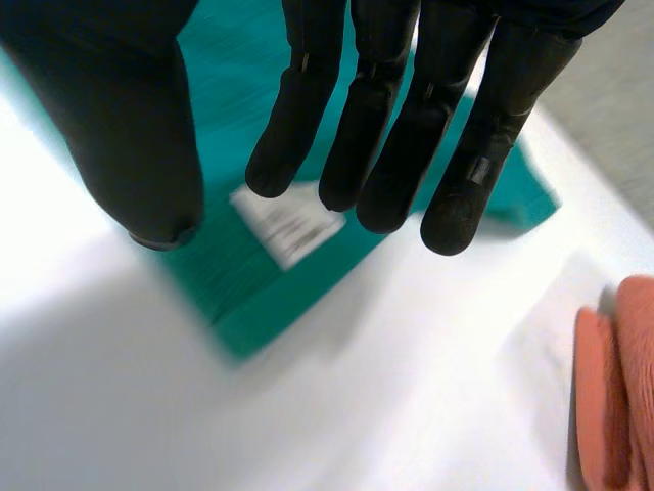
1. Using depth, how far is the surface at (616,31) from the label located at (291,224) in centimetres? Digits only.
51.3
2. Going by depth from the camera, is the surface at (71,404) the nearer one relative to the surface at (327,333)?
Yes.
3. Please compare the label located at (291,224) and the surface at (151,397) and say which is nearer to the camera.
surface at (151,397)
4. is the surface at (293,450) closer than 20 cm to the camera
Yes.
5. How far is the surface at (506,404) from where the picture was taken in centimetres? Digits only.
21.6
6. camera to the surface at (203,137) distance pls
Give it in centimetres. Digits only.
20.2
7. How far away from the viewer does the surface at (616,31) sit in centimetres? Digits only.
47.4
